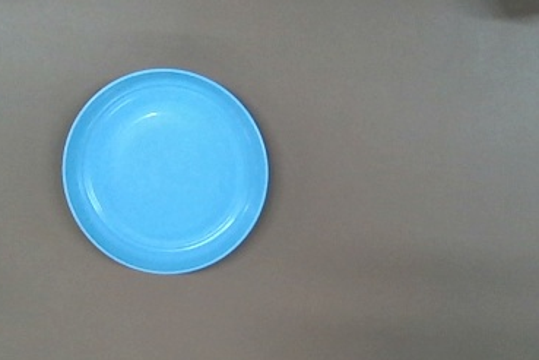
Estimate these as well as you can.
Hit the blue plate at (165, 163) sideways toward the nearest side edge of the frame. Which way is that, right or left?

left

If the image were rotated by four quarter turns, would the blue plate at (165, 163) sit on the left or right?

left

